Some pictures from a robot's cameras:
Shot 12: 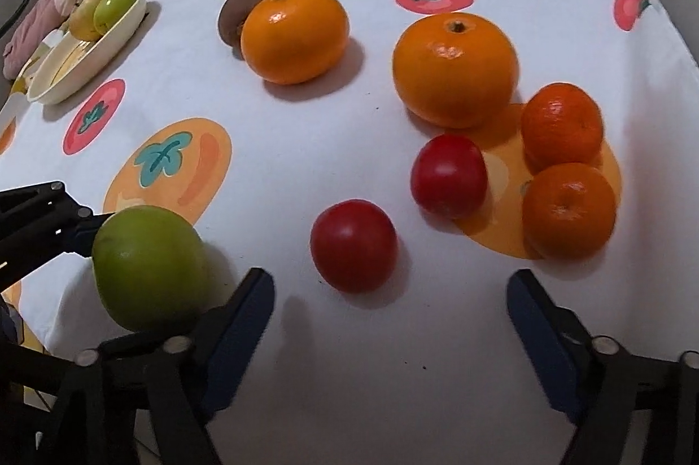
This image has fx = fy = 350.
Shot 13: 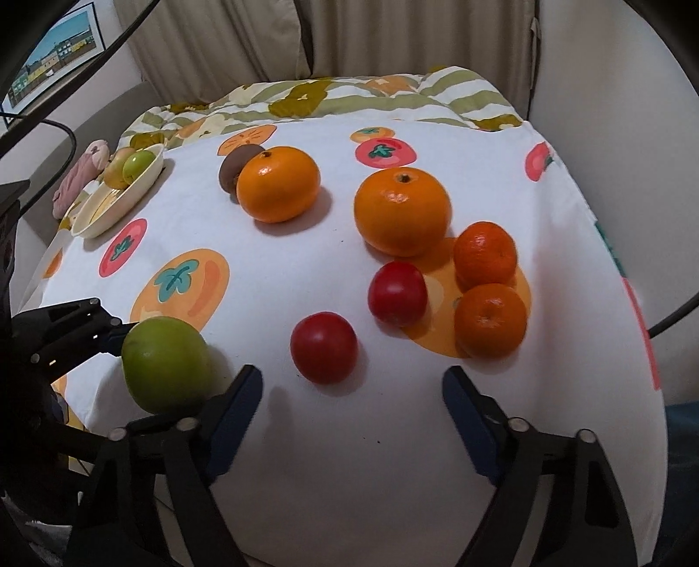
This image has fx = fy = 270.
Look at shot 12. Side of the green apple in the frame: left.
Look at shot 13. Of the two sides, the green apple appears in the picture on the left.
